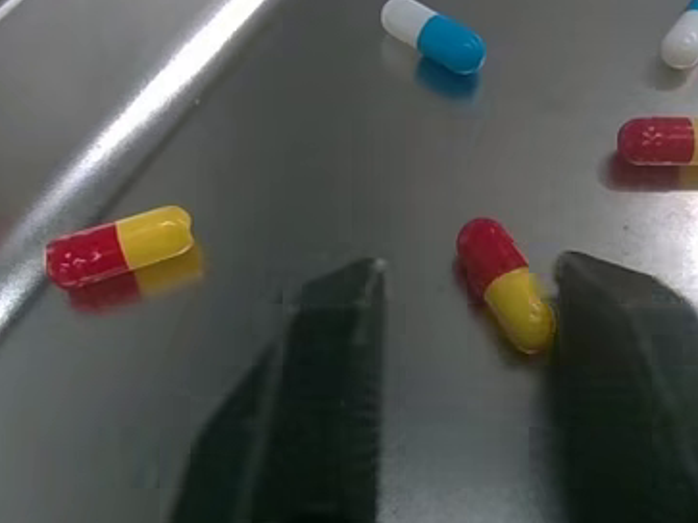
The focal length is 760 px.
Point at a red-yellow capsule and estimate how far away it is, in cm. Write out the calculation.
Location: (104, 250)
Endpoints: (46, 269), (189, 226)
Span in the image = √((189 − 46)² + (269 − 226)²) = 149 px
Physical span ≈ 2.0 cm
Depth = focal length × physical span / span in the image = 760 × 2.0 / 149 = 10.2 cm
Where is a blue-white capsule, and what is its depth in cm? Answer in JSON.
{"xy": [408, 20], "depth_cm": 13.0}
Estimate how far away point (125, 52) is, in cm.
11.9
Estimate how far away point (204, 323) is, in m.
0.10
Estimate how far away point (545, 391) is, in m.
0.10
